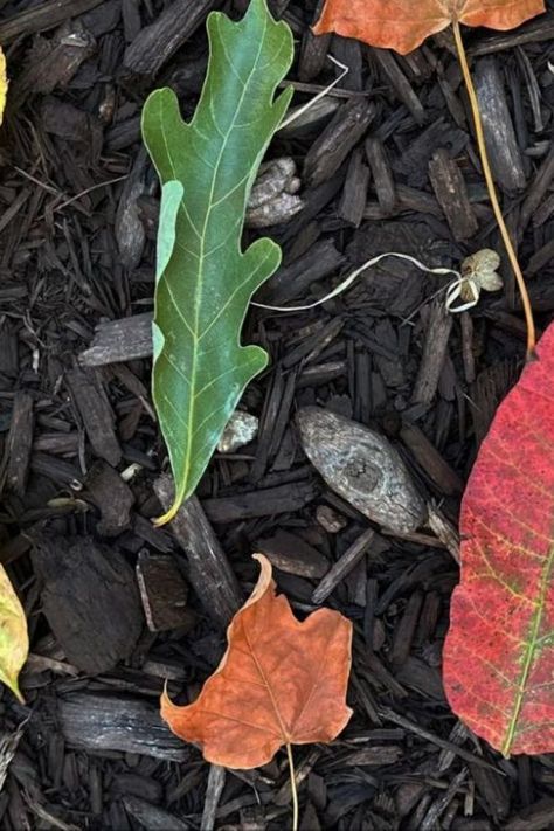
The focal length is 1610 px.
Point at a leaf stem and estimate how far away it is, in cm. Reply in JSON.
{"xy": [494, 193], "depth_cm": 44.4}
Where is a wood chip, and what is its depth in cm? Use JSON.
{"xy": [88, 600], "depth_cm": 44.6}
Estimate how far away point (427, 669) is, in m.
0.45
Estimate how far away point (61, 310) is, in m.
0.45
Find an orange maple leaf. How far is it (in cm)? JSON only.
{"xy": [269, 683], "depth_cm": 43.8}
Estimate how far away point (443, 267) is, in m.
0.45
